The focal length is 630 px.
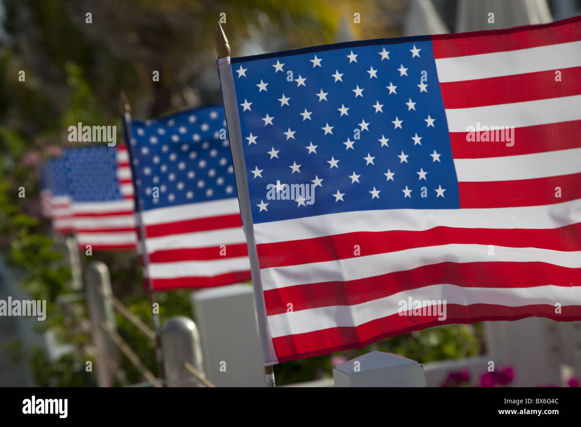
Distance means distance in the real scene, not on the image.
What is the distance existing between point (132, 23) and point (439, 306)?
960 cm

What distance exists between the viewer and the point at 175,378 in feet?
11.6

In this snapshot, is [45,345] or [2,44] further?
[2,44]

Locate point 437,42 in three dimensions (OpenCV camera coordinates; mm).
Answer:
(683, -797, 2914)

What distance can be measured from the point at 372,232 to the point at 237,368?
2.31 meters

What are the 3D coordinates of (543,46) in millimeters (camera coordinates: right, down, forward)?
(1159, -764, 2869)

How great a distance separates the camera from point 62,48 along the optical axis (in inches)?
504

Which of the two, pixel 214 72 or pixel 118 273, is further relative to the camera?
pixel 214 72

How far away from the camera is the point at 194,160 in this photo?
4.93 m

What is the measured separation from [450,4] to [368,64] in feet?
53.7

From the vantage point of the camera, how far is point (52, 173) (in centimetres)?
911

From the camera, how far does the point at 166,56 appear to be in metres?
11.0

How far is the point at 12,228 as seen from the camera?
8.61m

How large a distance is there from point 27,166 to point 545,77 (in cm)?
1043

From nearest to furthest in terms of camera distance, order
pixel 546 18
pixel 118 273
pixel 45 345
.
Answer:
pixel 546 18 → pixel 45 345 → pixel 118 273

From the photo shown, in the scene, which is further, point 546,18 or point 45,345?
point 45,345

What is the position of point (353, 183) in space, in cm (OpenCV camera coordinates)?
(29, -14, 288)

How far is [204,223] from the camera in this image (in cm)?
495

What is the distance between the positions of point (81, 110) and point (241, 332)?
6.52 meters

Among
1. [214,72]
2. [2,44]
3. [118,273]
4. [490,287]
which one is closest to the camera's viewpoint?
[490,287]

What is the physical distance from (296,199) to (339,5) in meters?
7.52

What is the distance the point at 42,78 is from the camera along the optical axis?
13836 millimetres

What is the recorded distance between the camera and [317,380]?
632cm
